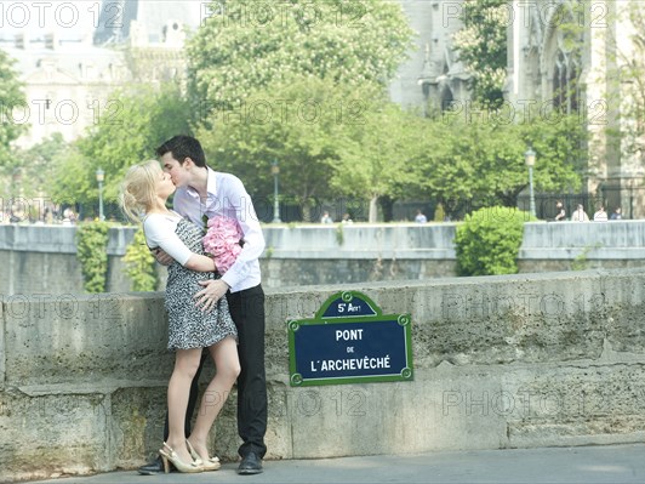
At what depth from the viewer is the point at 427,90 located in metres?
70.9

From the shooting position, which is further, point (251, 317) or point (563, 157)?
point (563, 157)

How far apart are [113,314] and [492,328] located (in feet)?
6.15

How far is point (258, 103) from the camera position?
52996mm

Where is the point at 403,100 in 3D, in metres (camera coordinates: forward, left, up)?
(73.76, -3.50, 6.15)

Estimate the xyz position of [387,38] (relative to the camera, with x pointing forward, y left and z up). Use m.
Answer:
(62.79, -2.39, 7.52)

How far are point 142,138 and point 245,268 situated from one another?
58.9 metres

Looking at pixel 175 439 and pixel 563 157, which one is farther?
pixel 563 157

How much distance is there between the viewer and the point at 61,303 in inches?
313

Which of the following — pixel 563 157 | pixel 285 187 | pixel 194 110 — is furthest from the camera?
pixel 194 110

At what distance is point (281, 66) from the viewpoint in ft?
192

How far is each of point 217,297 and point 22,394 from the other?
1.06m

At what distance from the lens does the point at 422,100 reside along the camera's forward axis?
239 feet

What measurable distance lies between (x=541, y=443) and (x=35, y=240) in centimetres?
5177

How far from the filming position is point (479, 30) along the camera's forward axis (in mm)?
60981

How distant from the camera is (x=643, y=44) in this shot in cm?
4189

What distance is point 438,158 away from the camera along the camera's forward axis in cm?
4863

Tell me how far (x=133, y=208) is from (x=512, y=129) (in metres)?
40.9

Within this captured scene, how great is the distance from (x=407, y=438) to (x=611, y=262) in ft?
88.1

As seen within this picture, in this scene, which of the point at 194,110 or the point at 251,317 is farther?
the point at 194,110

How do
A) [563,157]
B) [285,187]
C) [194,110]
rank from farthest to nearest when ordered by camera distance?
[194,110]
[285,187]
[563,157]

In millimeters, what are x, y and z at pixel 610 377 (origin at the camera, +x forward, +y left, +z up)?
(8472, -1434, -676)

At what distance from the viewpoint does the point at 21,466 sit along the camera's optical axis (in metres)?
7.83
